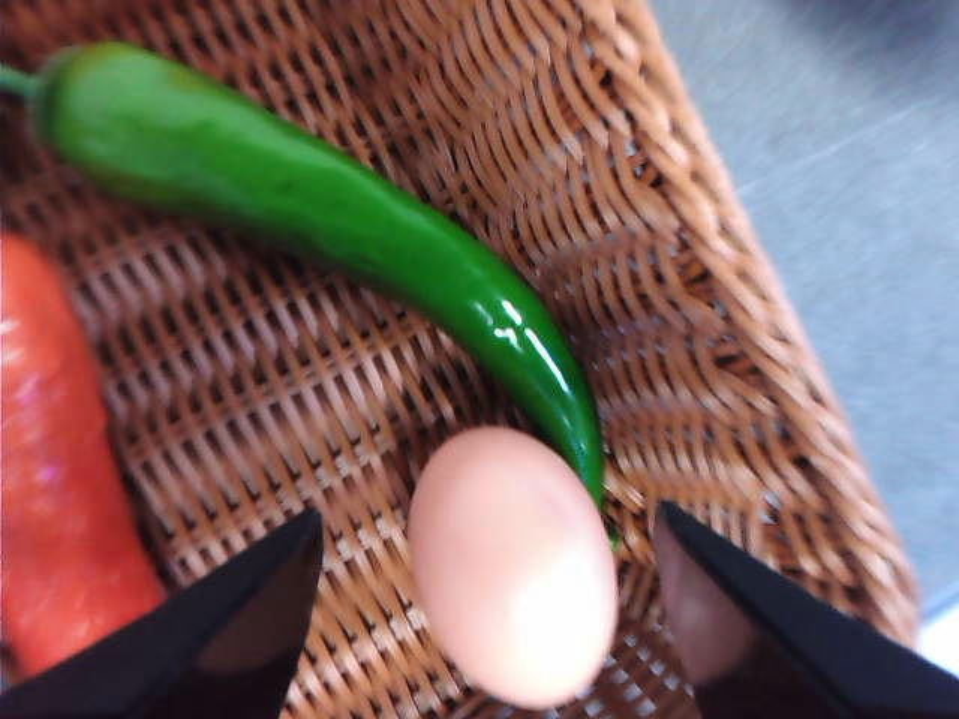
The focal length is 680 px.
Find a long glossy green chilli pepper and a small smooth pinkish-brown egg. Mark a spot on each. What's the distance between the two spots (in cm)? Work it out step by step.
Long glossy green chilli pepper: at (330, 223), depth ~ 14.2 cm
Small smooth pinkish-brown egg: at (514, 563), depth ~ 14.0 cm
Gap in the image plane ~ 8.0 cm
Depth gap = 14.2 - 14.0 = 0.2 cm
Total distance = sqrt(gap in the image plane**2 + depth gap**2) = sqrt(8.0**2 + 0.2**2) = 8.0 cm
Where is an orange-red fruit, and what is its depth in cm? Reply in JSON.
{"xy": [60, 478], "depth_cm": 13.4}
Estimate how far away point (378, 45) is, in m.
0.175
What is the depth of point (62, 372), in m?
0.134
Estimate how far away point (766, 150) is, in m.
0.207
